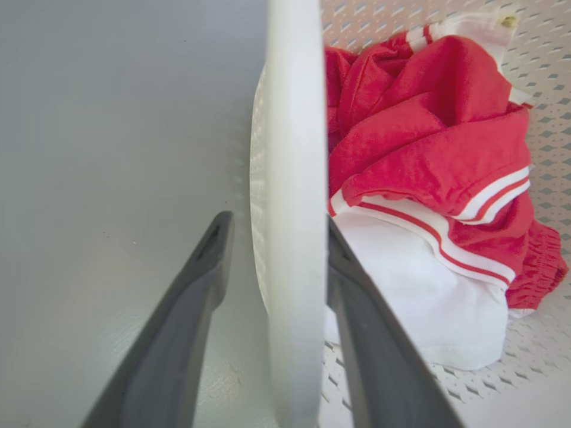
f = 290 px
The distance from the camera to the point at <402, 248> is 16.4 centimetres.
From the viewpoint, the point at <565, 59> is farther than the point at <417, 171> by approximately 5.5 centimetres.
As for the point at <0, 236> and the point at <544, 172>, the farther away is the point at <544, 172>.
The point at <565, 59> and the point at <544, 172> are 8.1 centimetres apart.
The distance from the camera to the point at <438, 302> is 17.1 centimetres.
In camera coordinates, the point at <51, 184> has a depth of 15.9 centimetres.
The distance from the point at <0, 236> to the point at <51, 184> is 4.2 centimetres.
